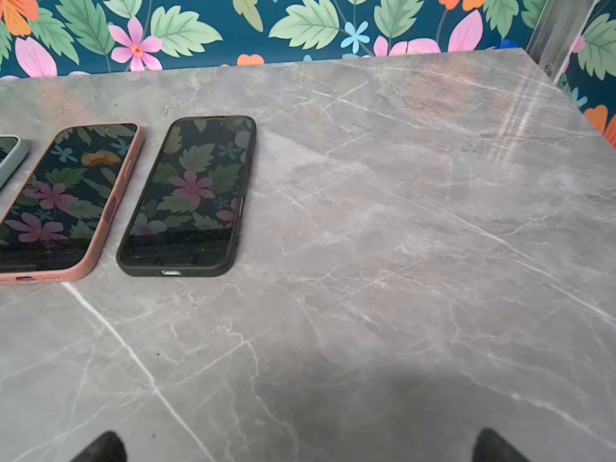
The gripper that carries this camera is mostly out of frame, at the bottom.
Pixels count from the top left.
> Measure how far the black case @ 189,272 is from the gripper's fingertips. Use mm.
132mm.
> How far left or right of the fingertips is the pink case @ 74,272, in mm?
128mm to the left.
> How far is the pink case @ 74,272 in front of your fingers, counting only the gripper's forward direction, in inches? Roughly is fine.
5in.
